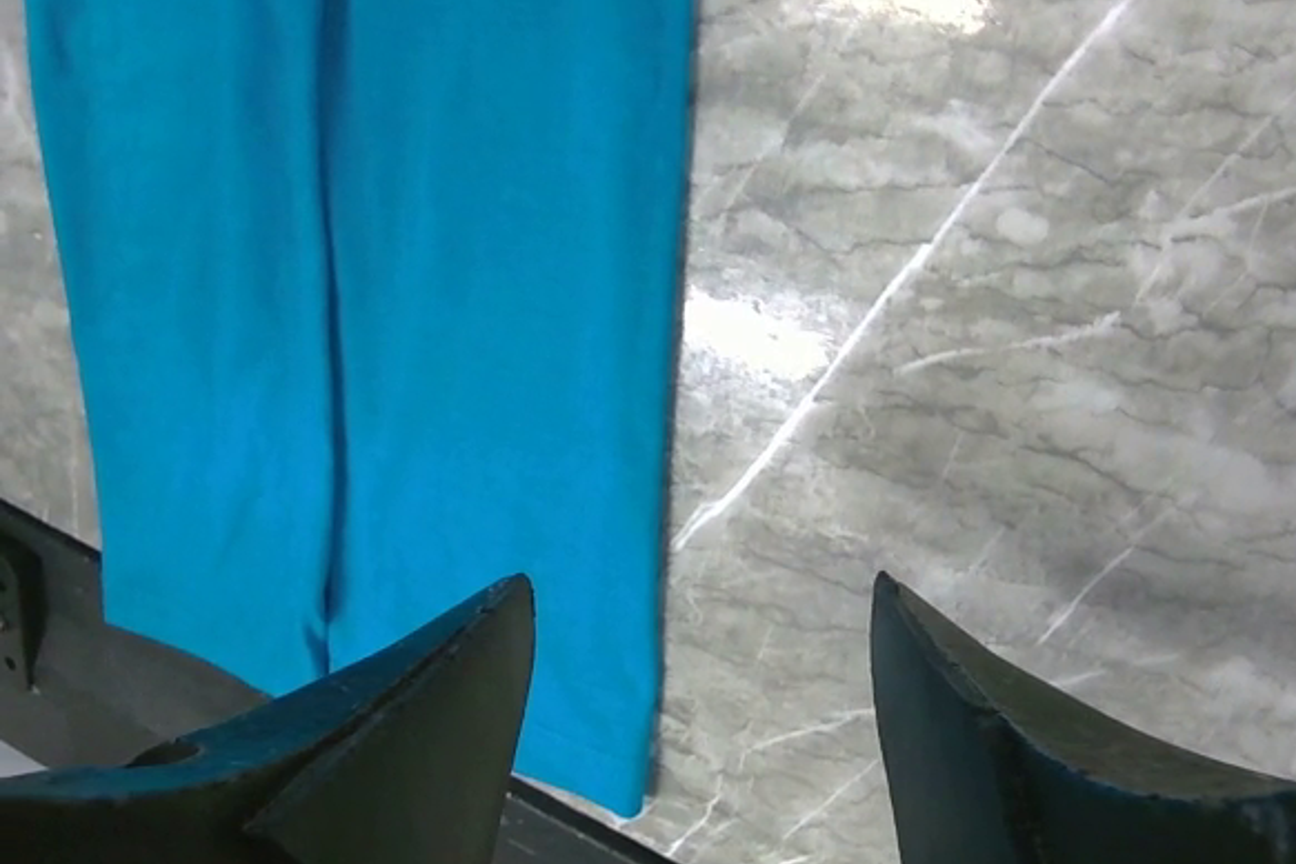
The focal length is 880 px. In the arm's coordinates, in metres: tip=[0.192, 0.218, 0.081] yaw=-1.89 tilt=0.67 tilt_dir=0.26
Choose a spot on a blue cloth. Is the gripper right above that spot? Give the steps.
Blue cloth: at (367, 198)
Spot straight below the gripper: (826, 482)
Offset right in the picture ≈ -0.129 m
Offset up in the picture ≈ 0.065 m
Picture right, in the arm's axes = (cos(yaw), sin(yaw)) = (cos(-1.89), sin(-1.89)) = (-0.314, -0.949)
Picture up, in the arm's axes = (-sin(yaw), cos(yaw)) = (0.949, -0.314)
Move = offset right * picture right + offset up * picture up = -0.129 * (-0.314, -0.949) + 0.065 * (0.949, -0.314) = (0.102, 0.102) m
New position = tip + move = (0.192, 0.218) + (0.102, 0.102) = (0.294, 0.320) m
Distance to move = sqrt(0.102^2 + 0.102^2) = 0.144 m
Lined up (within 0.02 m)? 0.144 >= 0.02, so no
